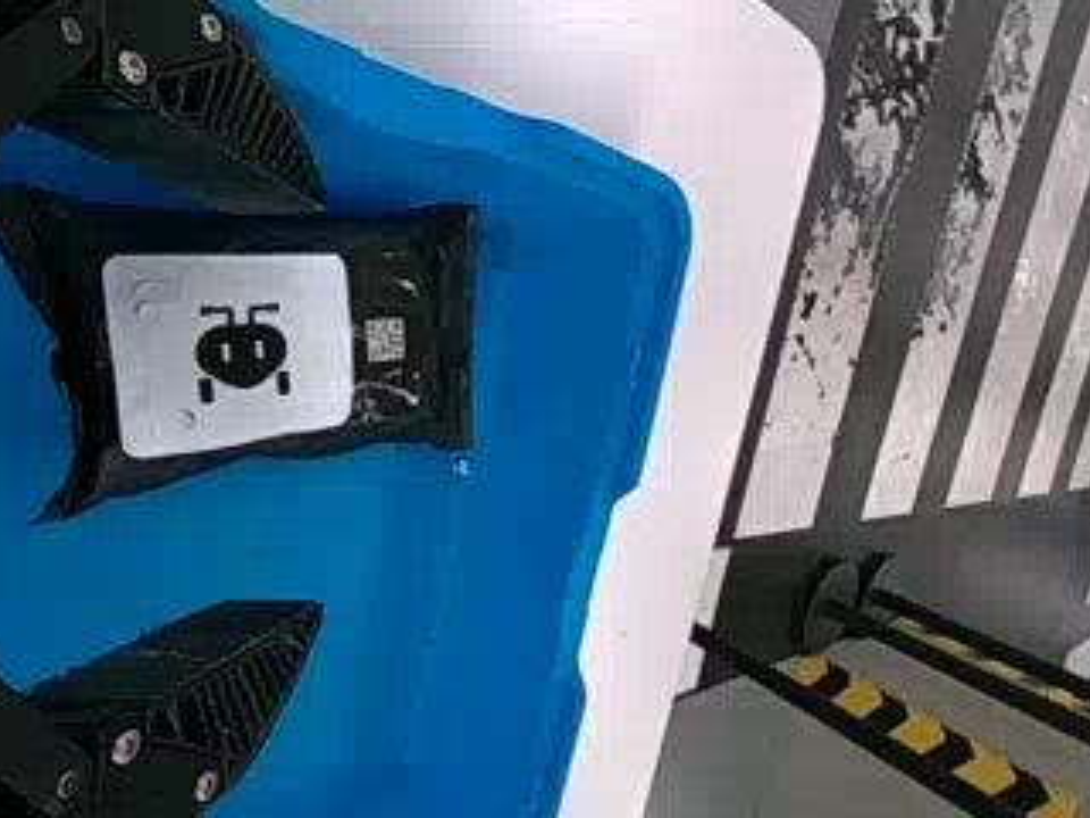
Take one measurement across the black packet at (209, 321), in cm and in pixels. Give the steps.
Physical size ≈ 12.4 cm
Opposite edges: (52, 349), (471, 275)
Apparent size = √((471 − 52)² + (349 − 275)²) = 425 px
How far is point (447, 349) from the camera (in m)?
0.263
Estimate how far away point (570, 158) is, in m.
0.231
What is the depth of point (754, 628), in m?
2.153
